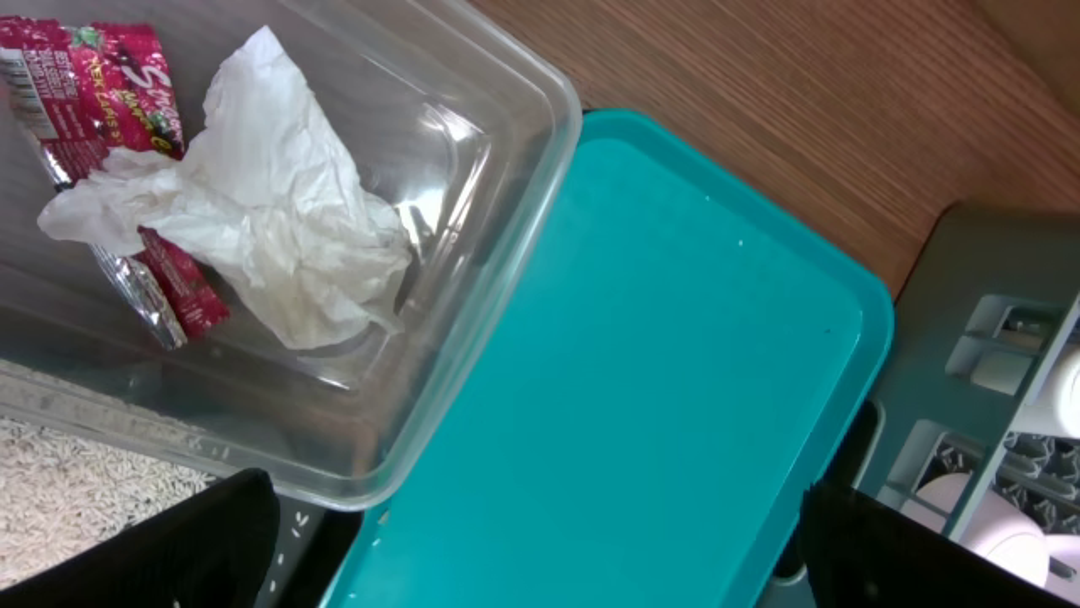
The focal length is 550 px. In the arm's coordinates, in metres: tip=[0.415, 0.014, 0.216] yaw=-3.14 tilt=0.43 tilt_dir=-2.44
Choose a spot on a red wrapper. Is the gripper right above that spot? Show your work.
Red wrapper: pixel (88, 78)
Going straight down, the gripper lands at: (406, 297)
Gap right in the picture ≈ -0.126 m
Gap up in the picture ≈ 0.099 m
Picture right, in the arm's axes = (cos(yaw), sin(yaw)) = (cos(-3.14), sin(-3.14)) = (-1.000, -0.002)
Picture up, in the arm's axes = (-sin(yaw), cos(yaw)) = (0.002, -1.000)
Move = gap right × picture right + gap up × picture up = -0.126 × (-1.000, -0.002) + 0.099 × (0.002, -1.000) = (0.126, -0.099) m
Target = tip + move = (0.415, 0.014) + (0.126, -0.099) = (0.541, -0.085) m
Distance to move = √(0.126² + (-0.099)²) = 0.160 m
Lined up (within 0.02 m)? 0.160 ≥ 0.02, so no
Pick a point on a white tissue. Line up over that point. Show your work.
White tissue: pixel (260, 203)
Going straight down, the gripper lands at: (406, 297)
Gap right in the picture ≈ -0.064 m
Gap up in the picture ≈ 0.050 m
Picture right, in the arm's axes = (cos(yaw), sin(yaw)) = (cos(-3.14), sin(-3.14)) = (-1.000, -0.002)
Picture up, in the arm's axes = (-sin(yaw), cos(yaw)) = (0.002, -1.000)
Move = gap right × picture right + gap up × picture up = -0.064 × (-1.000, -0.002) + 0.050 × (0.002, -1.000) = (0.064, -0.050) m
Target = tip + move = (0.415, 0.014) + (0.064, -0.050) = (0.479, -0.036) m
Distance to move = √(0.064² + (-0.050)²) = 0.081 m
Lined up before moving (within 0.02 m)? 0.081 ≥ 0.02, so no
